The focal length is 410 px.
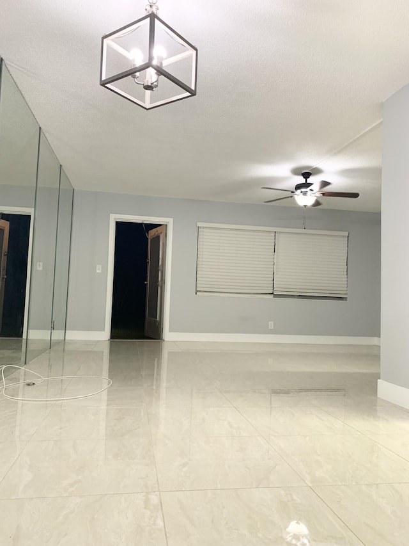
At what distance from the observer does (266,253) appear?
7.25 m

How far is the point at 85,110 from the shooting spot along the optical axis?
12.5 feet

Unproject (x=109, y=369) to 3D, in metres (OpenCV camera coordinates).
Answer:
(-0.92, 0.93, 4.01)

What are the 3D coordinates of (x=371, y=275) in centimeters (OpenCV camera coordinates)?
(304, 5, 752)

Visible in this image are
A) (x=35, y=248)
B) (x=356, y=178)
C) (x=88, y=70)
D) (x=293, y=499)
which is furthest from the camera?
(x=356, y=178)

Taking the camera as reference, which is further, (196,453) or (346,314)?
(346,314)

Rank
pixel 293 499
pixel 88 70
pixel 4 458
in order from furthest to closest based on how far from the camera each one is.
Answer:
1. pixel 88 70
2. pixel 4 458
3. pixel 293 499

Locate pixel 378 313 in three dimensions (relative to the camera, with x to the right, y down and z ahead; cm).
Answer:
(312, 72, 743)

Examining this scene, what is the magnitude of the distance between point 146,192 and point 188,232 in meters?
0.96

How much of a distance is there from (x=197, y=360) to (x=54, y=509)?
11.2 feet

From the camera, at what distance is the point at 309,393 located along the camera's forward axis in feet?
10.6

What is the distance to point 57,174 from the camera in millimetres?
5262

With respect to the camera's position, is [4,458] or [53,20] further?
[53,20]

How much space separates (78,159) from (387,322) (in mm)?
4048

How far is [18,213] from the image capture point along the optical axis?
136 inches

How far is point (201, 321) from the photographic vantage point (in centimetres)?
693

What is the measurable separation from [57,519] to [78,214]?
19.3 feet

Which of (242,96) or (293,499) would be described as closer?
(293,499)

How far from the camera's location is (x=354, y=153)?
4695 millimetres

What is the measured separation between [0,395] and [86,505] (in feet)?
5.87

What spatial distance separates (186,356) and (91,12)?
365 cm

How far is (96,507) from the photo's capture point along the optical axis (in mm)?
1368

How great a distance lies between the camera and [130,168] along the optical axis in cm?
552
